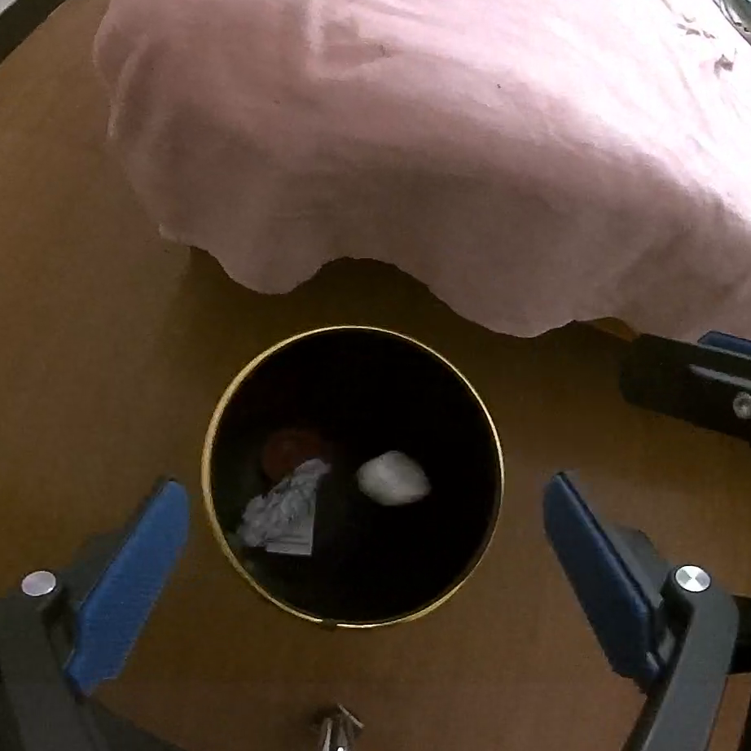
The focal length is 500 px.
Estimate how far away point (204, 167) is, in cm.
35.9
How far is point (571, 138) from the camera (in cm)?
31.2
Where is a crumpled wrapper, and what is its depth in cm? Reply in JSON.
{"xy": [282, 510], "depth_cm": 47.9}
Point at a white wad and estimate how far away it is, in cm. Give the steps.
Position in the image: (393, 477)
Edges: (365, 495), (421, 467)
Span in the image = sqrt((421 - 365)^2 + (495 - 467)^2) = 63 px
Actual span: about 6.9 cm
Distance = focal length * actual span / span in the image = 500 * 6.9 / 63 = 54.8 cm
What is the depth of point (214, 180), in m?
0.366
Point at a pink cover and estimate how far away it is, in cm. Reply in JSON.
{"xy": [481, 86], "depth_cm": 30.3}
